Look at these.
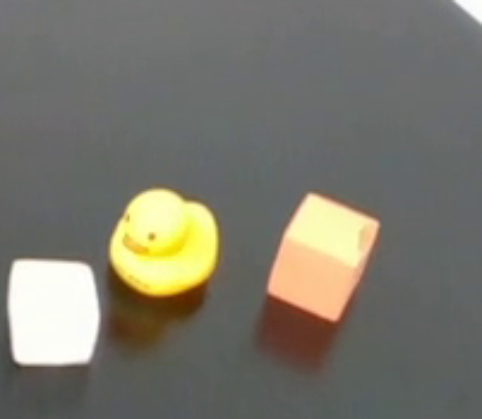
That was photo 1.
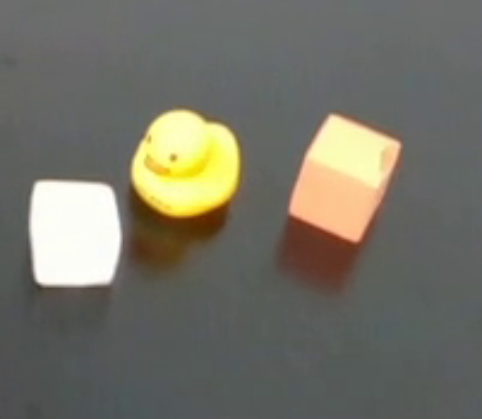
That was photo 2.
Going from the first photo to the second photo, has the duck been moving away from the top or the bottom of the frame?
the bottom
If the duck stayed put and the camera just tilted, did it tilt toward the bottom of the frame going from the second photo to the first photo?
no
